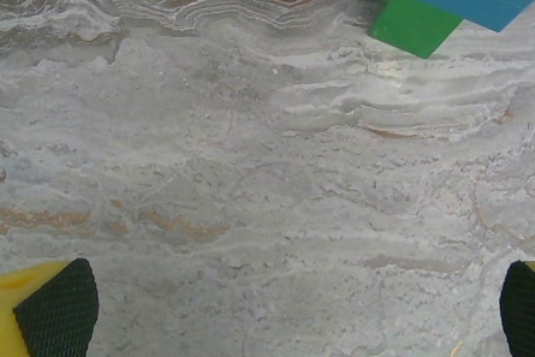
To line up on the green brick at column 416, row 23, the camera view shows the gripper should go up.
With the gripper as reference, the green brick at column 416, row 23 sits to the right.
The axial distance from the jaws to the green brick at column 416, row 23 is 14.1 centimetres.
